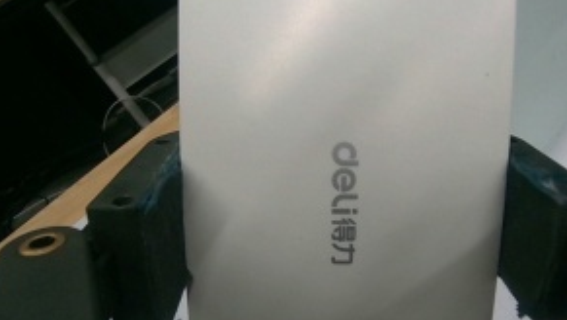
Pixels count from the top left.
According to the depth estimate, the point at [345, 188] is 3.6 in from the camera.
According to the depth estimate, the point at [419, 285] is 3.6 in from the camera.
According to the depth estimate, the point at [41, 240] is 3.0 in from the camera.
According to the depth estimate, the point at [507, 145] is 3.5 in from the camera.
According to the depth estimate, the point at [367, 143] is 3.5 in from the camera.
